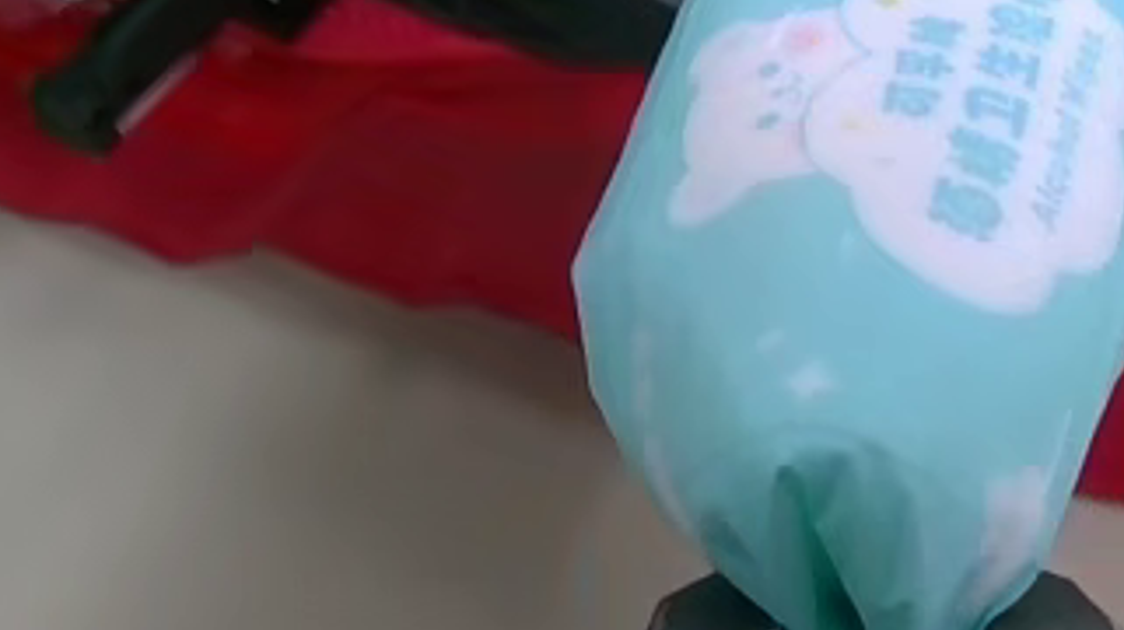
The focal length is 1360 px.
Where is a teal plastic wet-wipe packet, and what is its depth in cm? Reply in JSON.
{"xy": [929, 169], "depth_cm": 9.0}
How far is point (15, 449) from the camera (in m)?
0.26
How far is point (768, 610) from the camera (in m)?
0.08
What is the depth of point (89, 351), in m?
0.27
